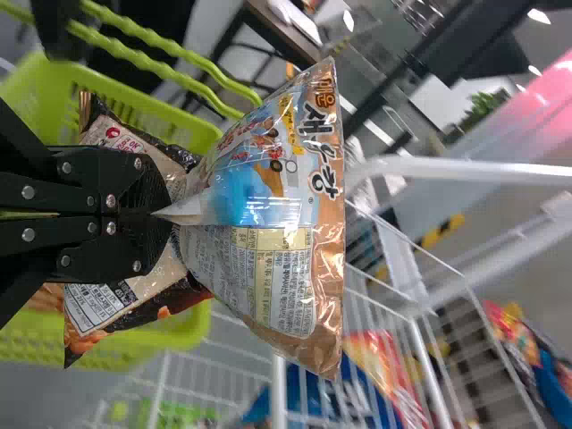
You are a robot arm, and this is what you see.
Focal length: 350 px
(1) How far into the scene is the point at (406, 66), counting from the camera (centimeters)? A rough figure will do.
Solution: 169 centimeters
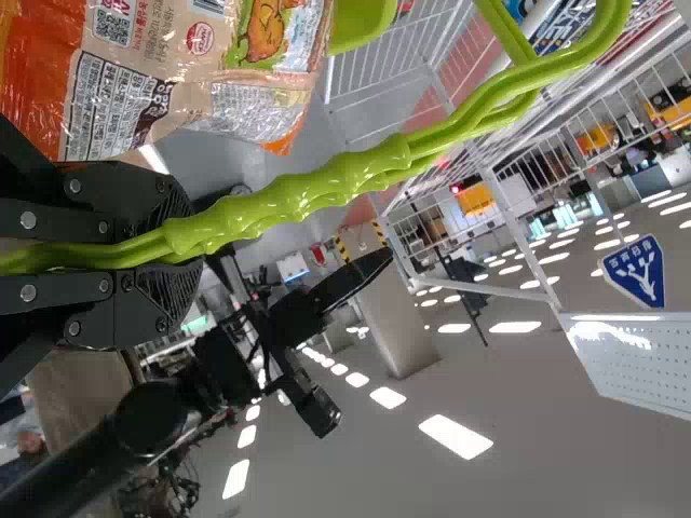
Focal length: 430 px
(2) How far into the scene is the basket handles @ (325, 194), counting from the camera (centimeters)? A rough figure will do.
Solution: 15 centimeters
